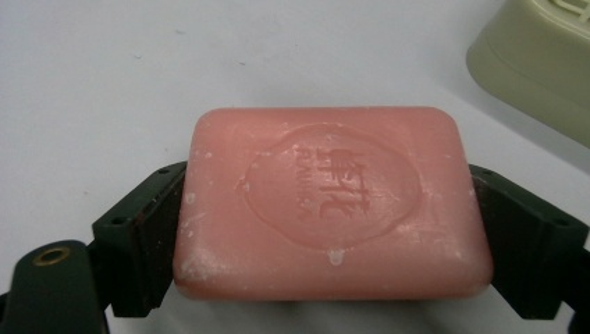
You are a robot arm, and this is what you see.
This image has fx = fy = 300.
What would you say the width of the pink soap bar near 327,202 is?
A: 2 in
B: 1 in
A: 2 in
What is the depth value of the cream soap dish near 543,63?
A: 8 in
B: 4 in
B: 4 in
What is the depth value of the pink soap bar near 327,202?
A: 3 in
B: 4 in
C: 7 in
A: 3 in
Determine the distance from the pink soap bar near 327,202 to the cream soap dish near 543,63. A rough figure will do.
4 in
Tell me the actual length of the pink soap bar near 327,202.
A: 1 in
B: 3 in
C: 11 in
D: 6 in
B: 3 in
